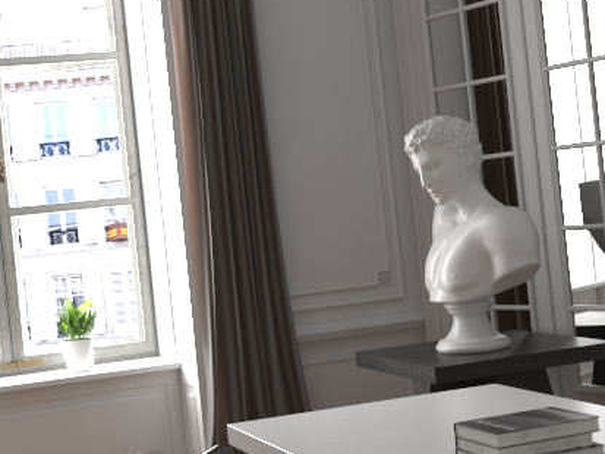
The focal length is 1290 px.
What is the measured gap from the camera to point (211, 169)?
578 cm

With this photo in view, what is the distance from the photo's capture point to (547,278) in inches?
217

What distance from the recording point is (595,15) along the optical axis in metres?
5.19

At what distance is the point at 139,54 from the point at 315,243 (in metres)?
1.27

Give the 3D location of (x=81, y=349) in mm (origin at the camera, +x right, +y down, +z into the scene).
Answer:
(-1049, 579, 6098)

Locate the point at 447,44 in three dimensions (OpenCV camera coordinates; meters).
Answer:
(0.65, -0.83, 5.89)

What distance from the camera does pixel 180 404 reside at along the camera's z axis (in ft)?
20.4

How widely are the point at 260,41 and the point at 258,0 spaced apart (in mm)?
192

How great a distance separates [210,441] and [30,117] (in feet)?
13.4

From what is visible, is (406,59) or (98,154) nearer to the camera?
(406,59)

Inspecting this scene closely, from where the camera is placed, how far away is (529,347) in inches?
197

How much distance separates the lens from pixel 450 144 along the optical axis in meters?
5.00

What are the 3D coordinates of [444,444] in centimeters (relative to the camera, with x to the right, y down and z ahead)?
(35, 54, 327)

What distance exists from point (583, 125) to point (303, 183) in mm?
1383

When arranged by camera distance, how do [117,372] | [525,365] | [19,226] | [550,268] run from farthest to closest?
[19,226], [117,372], [550,268], [525,365]

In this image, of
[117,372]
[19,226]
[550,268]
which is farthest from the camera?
[19,226]

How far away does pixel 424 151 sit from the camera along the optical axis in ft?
16.4

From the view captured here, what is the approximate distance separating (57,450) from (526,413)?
3475mm

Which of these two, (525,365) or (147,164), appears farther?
(147,164)

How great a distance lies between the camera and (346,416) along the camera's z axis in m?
3.82

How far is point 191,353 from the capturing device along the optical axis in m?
5.95

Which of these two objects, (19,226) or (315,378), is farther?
(19,226)

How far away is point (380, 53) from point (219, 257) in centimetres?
129
